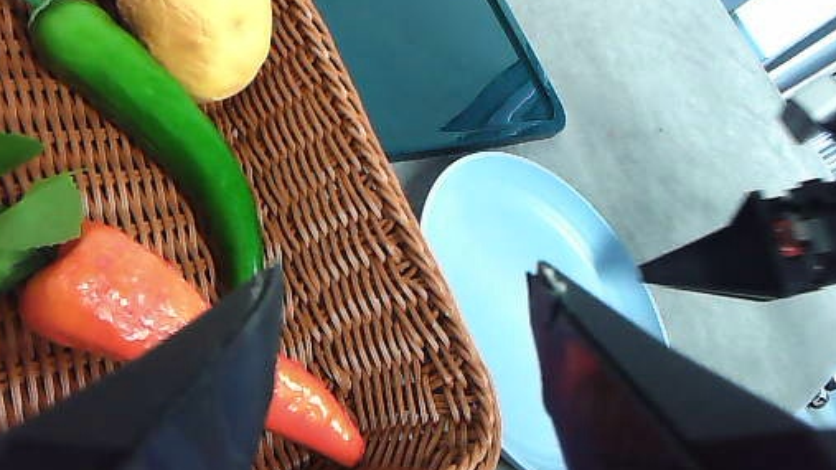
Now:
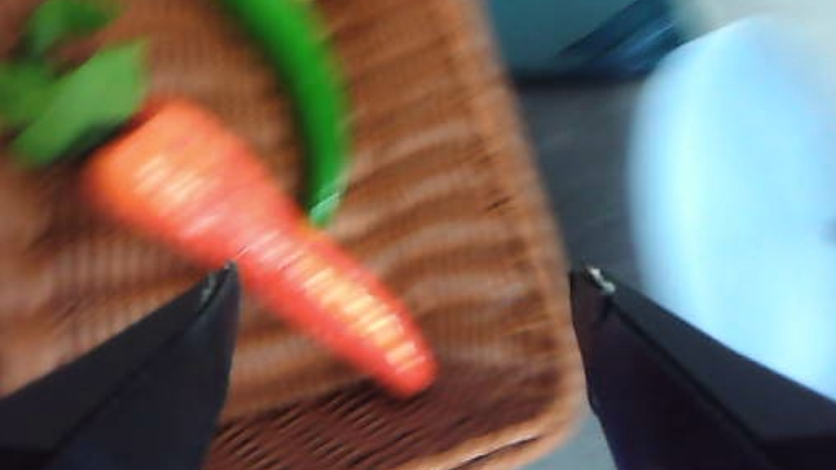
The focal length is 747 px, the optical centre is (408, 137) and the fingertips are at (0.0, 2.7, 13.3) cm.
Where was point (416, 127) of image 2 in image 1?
[320, 214]
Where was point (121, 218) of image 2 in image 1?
[67, 335]
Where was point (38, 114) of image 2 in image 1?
out of view
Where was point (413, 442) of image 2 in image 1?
out of view
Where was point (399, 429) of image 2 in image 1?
out of view
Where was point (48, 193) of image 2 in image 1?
out of view
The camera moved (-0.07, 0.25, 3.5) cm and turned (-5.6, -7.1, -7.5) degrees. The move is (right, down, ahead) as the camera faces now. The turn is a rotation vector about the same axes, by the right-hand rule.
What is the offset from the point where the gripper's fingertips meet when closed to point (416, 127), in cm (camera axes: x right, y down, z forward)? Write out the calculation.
Match in image 1: (320, 214)
Lens distortion: small
Without the rotation = (320, 214) rotated by (5.6, 7.1, 7.5) degrees = (409, 135)
Shift in y = 135 − 127 = 8 px, too small to triangulate
Depth ≈ 30.8 cm
Right of the camera = (x − centre x) × depth / focal length = (416 − 408) × 30.8 / 747 = 0.3 cm
Down from the camera = (y − centre y) × depth / focal length = (127 − 137) × 30.8 / 747 = -0.4 cm
From the fingertips = (right, down, depth) − fingertips = (0.3, -0.4, 30.8) − (0.0, 2.7, 13.3) = (0.3, -3.1, 17.5) cm
Between the fingers? no
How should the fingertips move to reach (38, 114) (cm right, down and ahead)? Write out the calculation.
Match in image 1: out of view, so can't triangulate
Depth ≈ 19.5 cm
Right of the camera = (x − centre x) × depth / focal length = (38 − 408) × 19.5 / 747 = -9.7 cm
Down from the camera = (y − centre y) × depth / focal length = (114 − 137) × 19.5 / 747 = -0.6 cm
From the fingertips = (right, down, depth) − fingertips = (-9.7, -0.6, 19.5) − (0.0, 2.7, 13.3) = (-9.7, -3.3, 6.2) cm
Between the fingers? no
